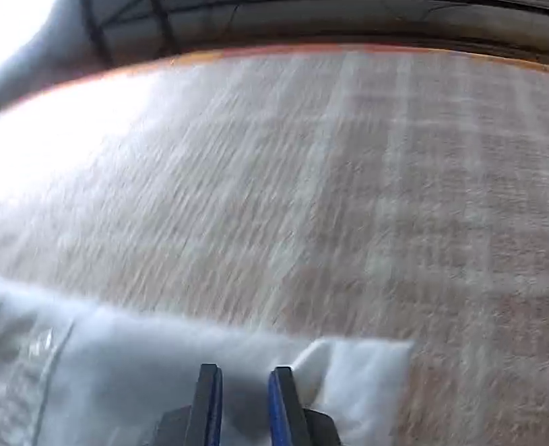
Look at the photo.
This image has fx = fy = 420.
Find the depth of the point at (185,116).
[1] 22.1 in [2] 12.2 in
2
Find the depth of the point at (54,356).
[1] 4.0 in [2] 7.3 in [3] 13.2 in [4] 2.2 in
2
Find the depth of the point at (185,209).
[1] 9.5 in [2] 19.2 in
1
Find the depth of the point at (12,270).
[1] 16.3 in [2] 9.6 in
2
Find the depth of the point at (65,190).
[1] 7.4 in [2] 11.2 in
2
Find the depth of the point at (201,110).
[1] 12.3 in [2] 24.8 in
1
